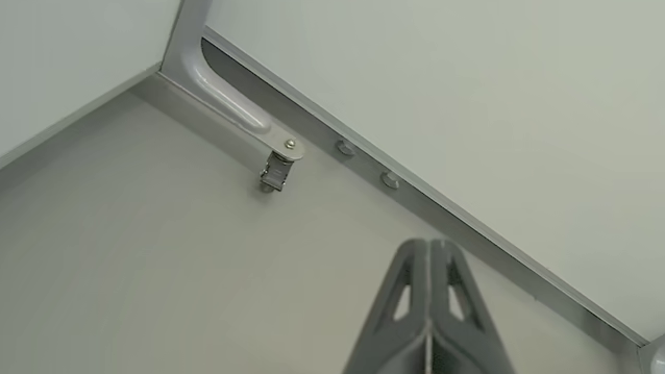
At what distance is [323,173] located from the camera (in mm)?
872

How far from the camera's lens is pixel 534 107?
2.363 ft

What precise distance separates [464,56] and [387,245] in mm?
306

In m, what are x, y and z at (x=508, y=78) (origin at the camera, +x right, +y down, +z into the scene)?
(0.248, -0.154, 0.714)

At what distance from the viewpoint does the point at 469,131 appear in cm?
77.1

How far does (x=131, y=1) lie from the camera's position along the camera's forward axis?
57.6 cm

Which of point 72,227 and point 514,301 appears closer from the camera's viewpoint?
point 72,227

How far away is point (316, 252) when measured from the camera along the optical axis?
739 mm

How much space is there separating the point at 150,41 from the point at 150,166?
0.509 ft

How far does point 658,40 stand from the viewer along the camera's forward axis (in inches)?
24.51

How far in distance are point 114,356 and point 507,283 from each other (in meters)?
0.65

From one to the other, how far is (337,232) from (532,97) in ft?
1.14

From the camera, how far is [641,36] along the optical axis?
0.63 metres

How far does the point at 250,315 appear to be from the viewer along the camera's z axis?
61.9 cm

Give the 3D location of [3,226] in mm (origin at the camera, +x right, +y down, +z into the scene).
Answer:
(-336, 43, 570)

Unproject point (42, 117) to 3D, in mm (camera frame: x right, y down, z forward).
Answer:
(-277, -65, 548)

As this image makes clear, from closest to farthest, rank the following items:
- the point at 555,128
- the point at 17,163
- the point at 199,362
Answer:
the point at 199,362 → the point at 17,163 → the point at 555,128

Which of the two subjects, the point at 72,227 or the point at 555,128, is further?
the point at 555,128

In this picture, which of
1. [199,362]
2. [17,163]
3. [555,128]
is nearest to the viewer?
[199,362]

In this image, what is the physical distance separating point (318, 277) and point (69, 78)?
14.27 inches

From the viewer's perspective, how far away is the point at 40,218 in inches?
23.47

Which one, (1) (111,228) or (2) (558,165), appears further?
(2) (558,165)

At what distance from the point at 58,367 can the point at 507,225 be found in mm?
650
